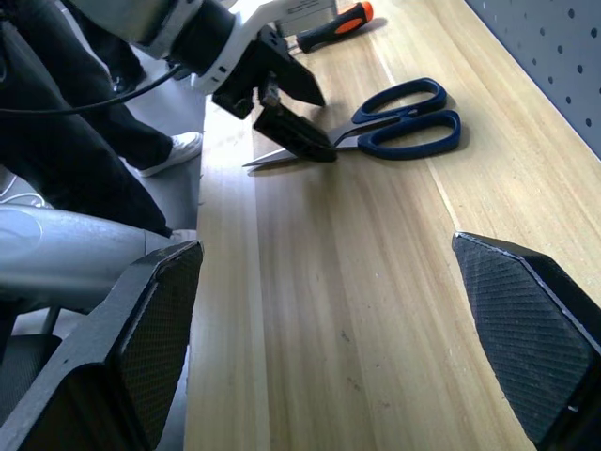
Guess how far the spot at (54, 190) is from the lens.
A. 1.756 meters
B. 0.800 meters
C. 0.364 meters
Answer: B.
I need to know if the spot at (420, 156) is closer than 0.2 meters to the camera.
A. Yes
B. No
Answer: B.
